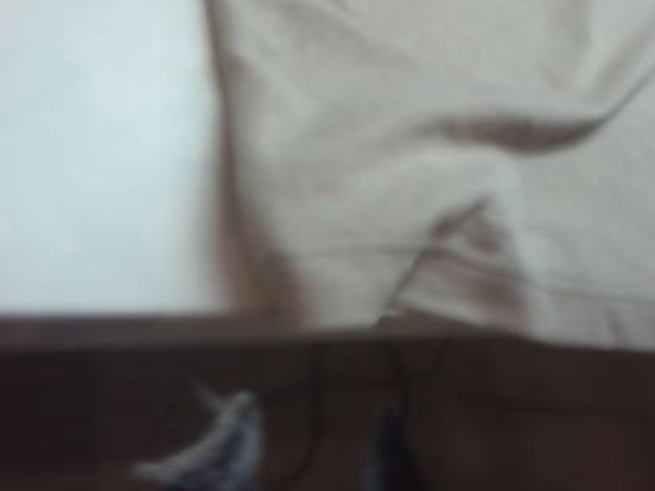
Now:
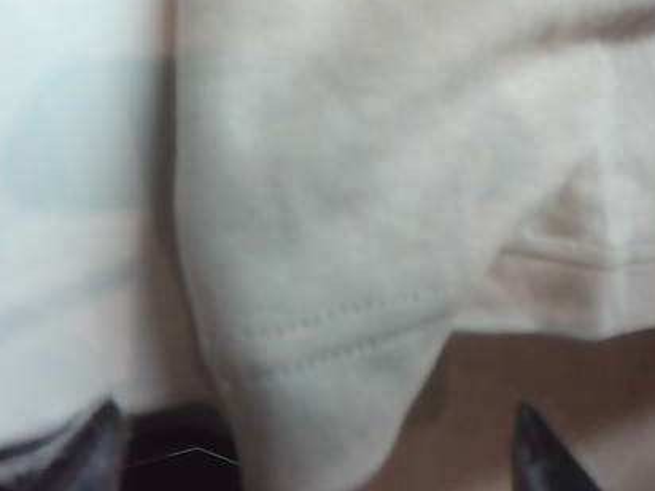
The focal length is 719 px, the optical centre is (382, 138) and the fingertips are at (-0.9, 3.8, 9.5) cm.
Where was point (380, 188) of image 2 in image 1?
[349, 185]
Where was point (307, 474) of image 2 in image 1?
[319, 309]
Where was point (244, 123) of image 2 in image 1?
[271, 147]
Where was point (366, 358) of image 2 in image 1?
[349, 260]
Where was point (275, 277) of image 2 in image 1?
[293, 216]
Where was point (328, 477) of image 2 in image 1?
[332, 313]
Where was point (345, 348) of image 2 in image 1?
[336, 253]
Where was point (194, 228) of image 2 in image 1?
[247, 194]
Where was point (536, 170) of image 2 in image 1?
[452, 195]
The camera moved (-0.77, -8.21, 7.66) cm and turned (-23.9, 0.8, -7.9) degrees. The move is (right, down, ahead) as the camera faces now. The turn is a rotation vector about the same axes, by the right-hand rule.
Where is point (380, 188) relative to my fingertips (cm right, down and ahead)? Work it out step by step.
Match in image 1: (349, 185)
Lens distortion: small
Without the rotation = (349, 185) rotated by (23.9, -0.8, 7.9) degrees = (352, -131)
Shift in y = -131 - 188 = -319 px
Pixels from centre = -131 - 138 = -269 px
Depth = (focal length × move down - pixels from centre × move ahead) / shift = (719 × (-8.21) - (-269) × 7.66) / (-319) = (-5902.99 - (-2060.54)) / (-319) = -3842.45 / (-319) = 12.0 cm
Right of the camera = (x - centre x) × depth / focal length = (380 - 382) × 12.0 / 719 = 0.0 cm
Down from the camera = (y - centre y) × depth / focal length = (188 - 138) × 12.0 / 719 = 0.8 cm
From the fingertips = (right, down, depth) - fingertips = (0.0, 0.8, 12.0) - (-0.9, 3.8, 9.5) = (0.9, -3.0, 2.5) cm
Would the fingertips close on that exact spot? no
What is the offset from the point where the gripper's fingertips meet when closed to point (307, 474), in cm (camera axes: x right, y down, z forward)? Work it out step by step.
Match in image 1: (319, 309)
Lens distortion: small
Without the rotation = (319, 309) rotated by (23.9, -0.8, 7.9) degrees = (307, -6)
Shift in y = -6 - 474 = -480 px
Pixels from centre = -6 - 138 = -144 px
Depth = (focal length × move down - pixels from centre × move ahead) / shift = (719 × (-8.21) - (-144) × 7.66) / (-480) = (-5902.99 - (-1103.04)) / (-480) = -4799.95 / (-480) = 10.0 cm
Right of the camera = (x - centre x) × depth / focal length = (307 - 382) × 10.0 / 719 = -1.0 cm
Down from the camera = (y - centre y) × depth / focal length = (474 - 138) × 10.0 / 719 = 4.7 cm
From the fingertips = (right, down, depth) - fingertips = (-1.0, 4.7, 10.0) - (-0.9, 3.8, 9.5) = (-0.1, 0.9, 0.5) cm
Would the fingertips close on that exact spot? yes
